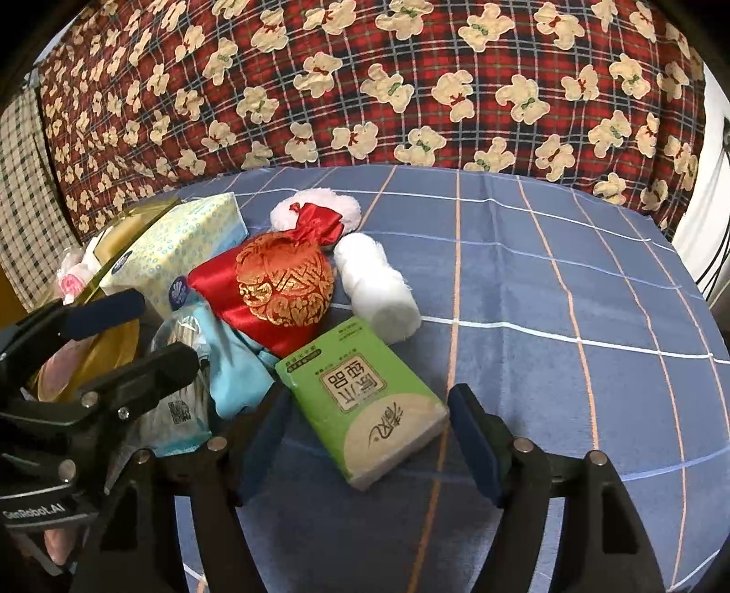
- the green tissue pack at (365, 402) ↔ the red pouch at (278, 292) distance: 2.9 inches
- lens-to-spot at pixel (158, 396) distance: 3.2 inches
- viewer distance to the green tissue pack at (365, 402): 4.3 inches
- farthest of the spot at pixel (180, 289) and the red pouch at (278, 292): The spot at pixel (180, 289)
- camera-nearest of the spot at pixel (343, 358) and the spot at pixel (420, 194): The spot at pixel (343, 358)
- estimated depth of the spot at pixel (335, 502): 4.1 inches
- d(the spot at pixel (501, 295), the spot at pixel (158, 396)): 7.9 inches
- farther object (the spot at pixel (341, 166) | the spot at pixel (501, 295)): The spot at pixel (341, 166)
